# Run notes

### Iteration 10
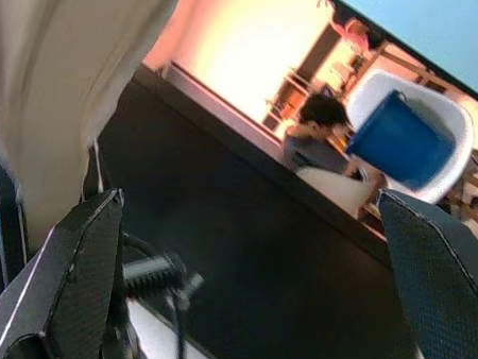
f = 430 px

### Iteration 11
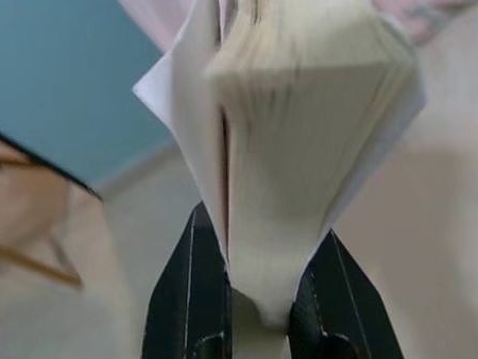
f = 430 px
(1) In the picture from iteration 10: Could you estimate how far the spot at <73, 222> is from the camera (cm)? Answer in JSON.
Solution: {"estimate_cm": 8.9}
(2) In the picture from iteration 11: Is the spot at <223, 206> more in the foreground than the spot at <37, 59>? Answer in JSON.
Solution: {"estimate": true}
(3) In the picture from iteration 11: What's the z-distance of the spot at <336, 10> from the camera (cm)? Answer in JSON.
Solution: {"estimate_cm": 6.4}
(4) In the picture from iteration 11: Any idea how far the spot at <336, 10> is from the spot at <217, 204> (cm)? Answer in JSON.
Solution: {"estimate_cm": 3.4}
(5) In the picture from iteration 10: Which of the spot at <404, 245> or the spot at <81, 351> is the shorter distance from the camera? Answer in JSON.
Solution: {"estimate": "spot at <81, 351>"}
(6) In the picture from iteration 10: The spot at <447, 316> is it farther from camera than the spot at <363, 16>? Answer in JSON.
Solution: {"estimate": false}
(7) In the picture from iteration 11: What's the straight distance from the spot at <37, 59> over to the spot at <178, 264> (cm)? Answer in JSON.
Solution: {"estimate_cm": 83.1}
